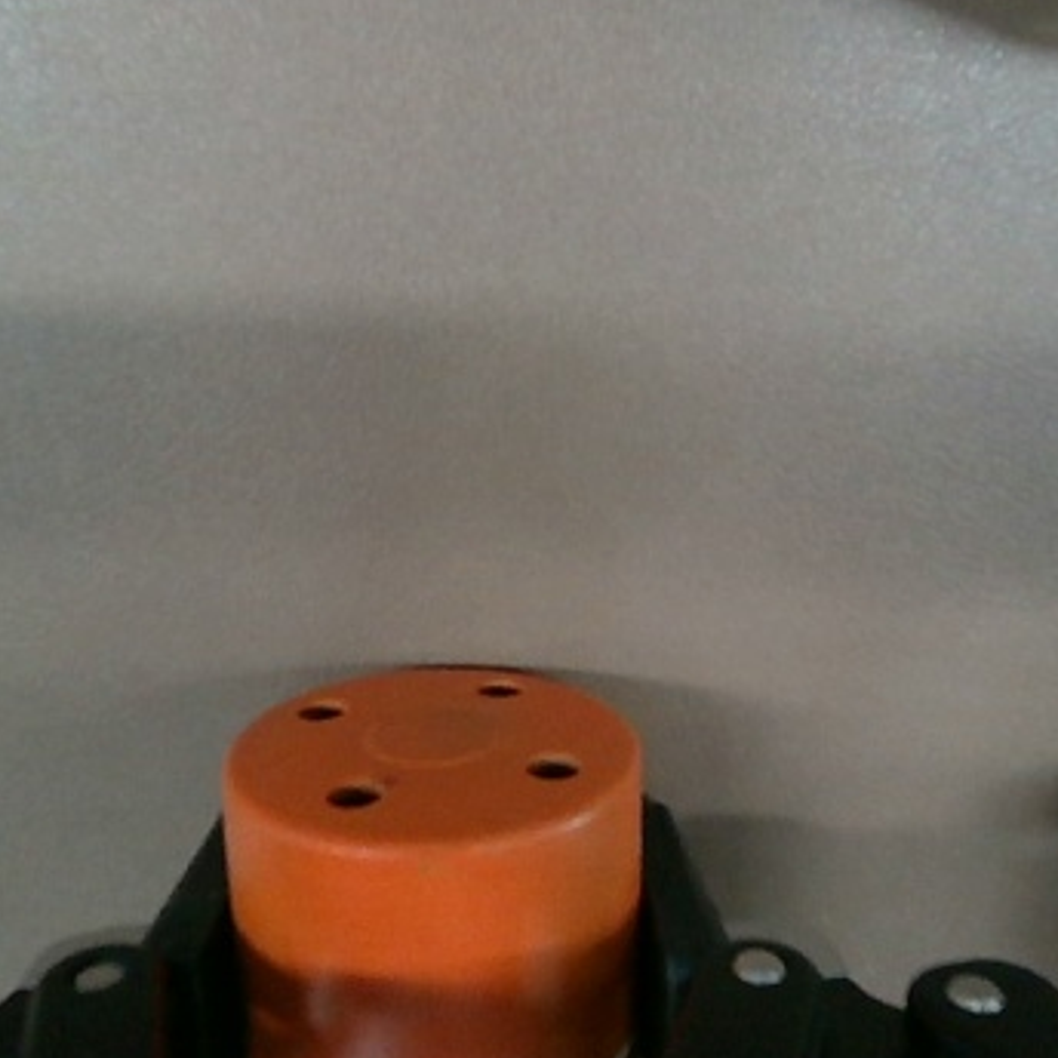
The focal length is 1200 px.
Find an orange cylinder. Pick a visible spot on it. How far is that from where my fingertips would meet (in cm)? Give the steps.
Where the fingertips would meet: at (451, 867), depth ≈ 16.4 cm
Orange cylinder: at (432, 825), depth ≈ 11.3 cm
Ahead = object depth - fingertip depth = 11.3 - 16.4 = -5.1 cm
Right of the fingertips ≈ 0.1 cm
Down from the fingertips ≈ -2.3 cm
Total distance = sqrt(ahead^2 + right^2 + down^2) = sqrt((-5.1)^2 + 0.1^2 + (-2.3)^2) = 5.6 cm
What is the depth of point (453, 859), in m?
0.109
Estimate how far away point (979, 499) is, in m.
0.145
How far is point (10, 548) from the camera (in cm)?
15.2
